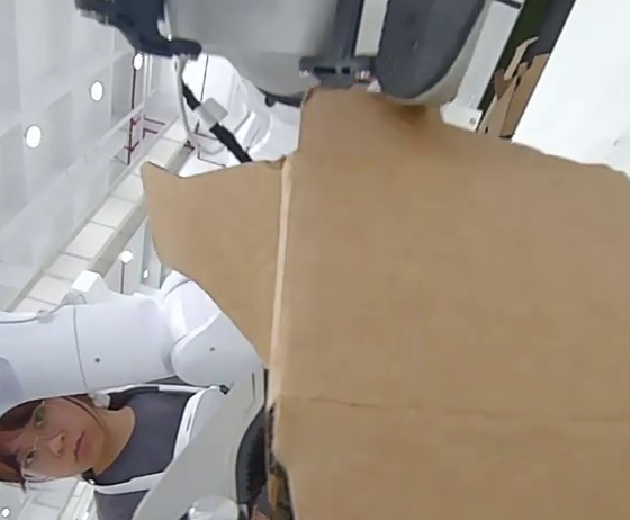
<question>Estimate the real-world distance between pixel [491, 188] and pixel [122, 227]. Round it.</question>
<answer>6.1 metres</answer>
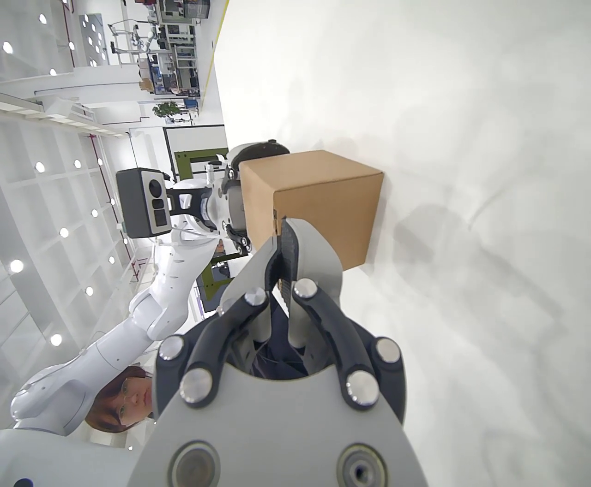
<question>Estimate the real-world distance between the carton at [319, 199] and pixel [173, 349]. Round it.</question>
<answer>0.1 metres</answer>
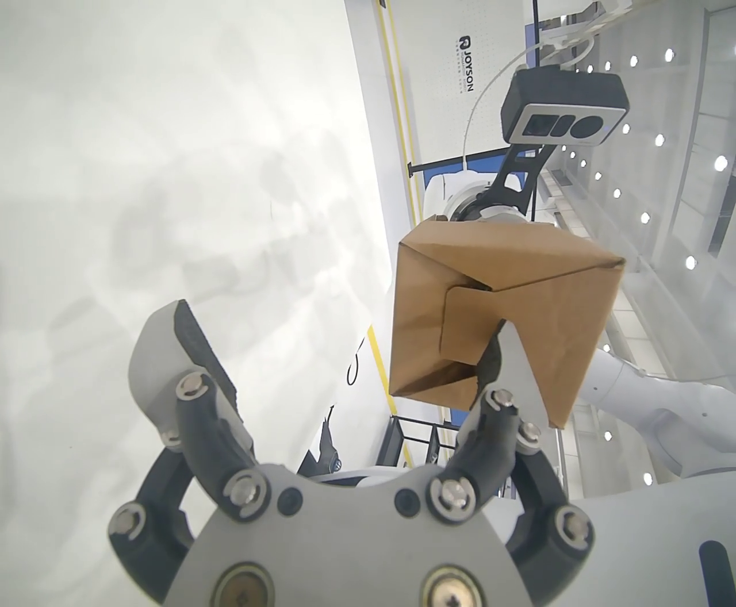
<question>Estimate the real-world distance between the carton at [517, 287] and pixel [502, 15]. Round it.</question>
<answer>3.0 metres</answer>
